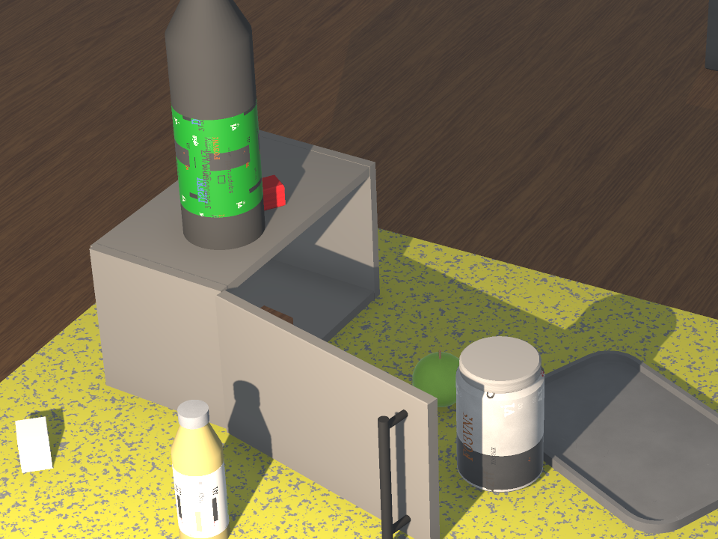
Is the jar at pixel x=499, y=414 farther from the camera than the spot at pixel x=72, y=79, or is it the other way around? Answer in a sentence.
When the jar at pixel x=499, y=414 and the spot at pixel x=72, y=79 are compared by camera distance, the farther is the spot at pixel x=72, y=79.
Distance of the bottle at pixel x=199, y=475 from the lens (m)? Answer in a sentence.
From the viewpoint of this photo, the bottle at pixel x=199, y=475 is 2.00 m away.
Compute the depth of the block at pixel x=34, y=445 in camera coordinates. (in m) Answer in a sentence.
From the viewpoint of this photo, the block at pixel x=34, y=445 is 2.15 m away.
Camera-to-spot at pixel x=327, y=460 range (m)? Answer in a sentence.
The spot at pixel x=327, y=460 appears at a camera distance of 2.10 m.
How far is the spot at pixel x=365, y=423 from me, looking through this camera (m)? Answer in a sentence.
From the look of it, the spot at pixel x=365, y=423 is 2.03 m from the camera.
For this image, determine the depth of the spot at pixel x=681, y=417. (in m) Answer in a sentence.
Looking through the camera, the spot at pixel x=681, y=417 is about 2.21 m away.
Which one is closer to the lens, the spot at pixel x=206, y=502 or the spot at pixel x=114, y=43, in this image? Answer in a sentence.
The nearer to the camera, of the spot at pixel x=206, y=502 and the spot at pixel x=114, y=43, is the spot at pixel x=206, y=502.
